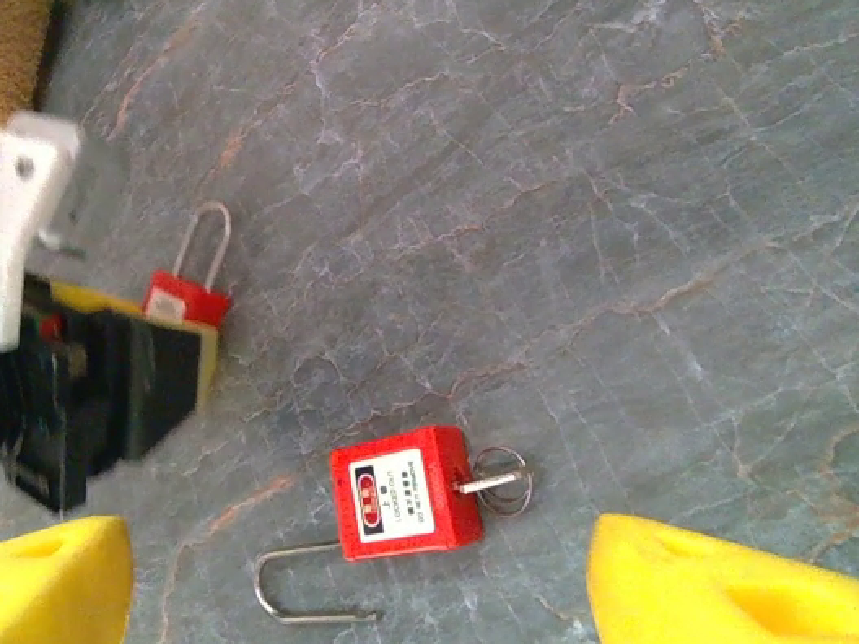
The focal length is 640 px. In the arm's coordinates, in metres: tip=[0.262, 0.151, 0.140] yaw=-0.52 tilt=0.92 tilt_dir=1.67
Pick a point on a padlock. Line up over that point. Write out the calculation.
Padlock: pixel (410, 495)
Where the gripper would land: (612, 506)
Gap right in the picture ≈ -0.057 m
Gap up in the picture ≈ 0.003 m
Picture right, in the arm's axes = (cos(yaw), sin(yaw)) = (cos(-0.52), sin(-0.52)) = (0.868, -0.497)
Picture up, in the arm's axes = (-sin(yaw), cos(yaw)) = (0.497, 0.868)
Move = gap right × picture right + gap up × picture up = -0.057 × (0.868, -0.497) + 0.003 × (0.497, 0.868) = (-0.048, 0.031) m
New position = tip + move = (0.262, 0.151) + (-0.048, 0.031) = (0.214, 0.182) m
Distance to move = √((-0.048)² + 0.031²) = 0.057 m
Lined up already (within 0.02 m)? 0.057 ≥ 0.02, so no
